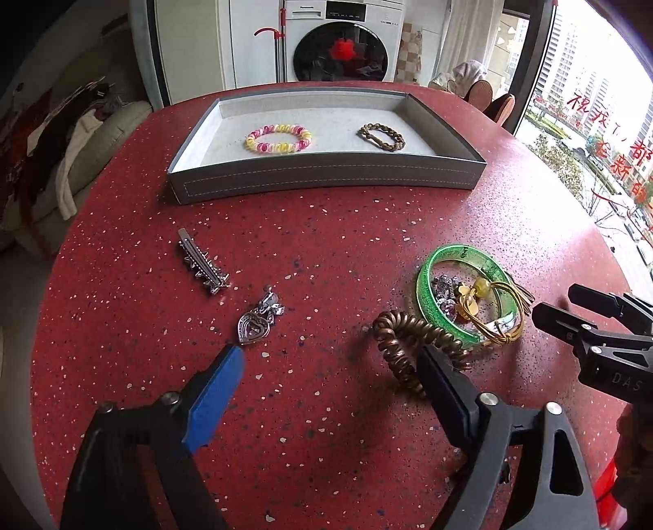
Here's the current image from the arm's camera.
Give me the range from the camera to the heart pendant at (x=254, y=327). (Unit: mm)
(Use "absent" if it's out of view.)
=> From the viewpoint of this photo, the heart pendant at (x=254, y=327) is 132 mm away.
At which pixel can you see a grey tray, and how far away, in mm? (Use "absent" if it's out of view.)
=> (x=326, y=172), 189 mm
Going by depth from the camera, is point (x=385, y=446) the nearer one relative to the spiked barrette at (x=202, y=267)? (Use "absent" if it's out of view.)
=> yes
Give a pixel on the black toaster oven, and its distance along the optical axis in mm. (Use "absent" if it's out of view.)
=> absent
